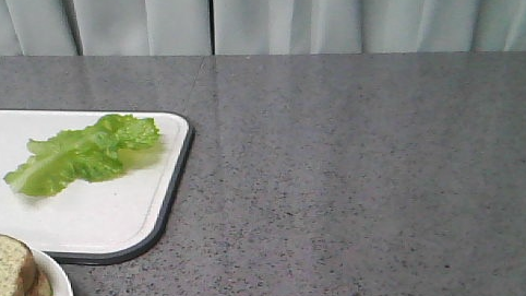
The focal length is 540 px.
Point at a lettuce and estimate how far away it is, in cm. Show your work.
Pixel: (84, 153)
Edge pixels: (4, 181), (158, 130)
Size in the image = √((158 − 4)² + (181 − 130)²) = 162 px
Real size ≈ 15.1 cm
Distance = focal length × real size ÷ size in the image = 540 × 15.1 ÷ 162 = 50.3 cm
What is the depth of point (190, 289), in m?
0.393
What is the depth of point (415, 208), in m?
0.453
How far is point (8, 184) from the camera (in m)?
0.473
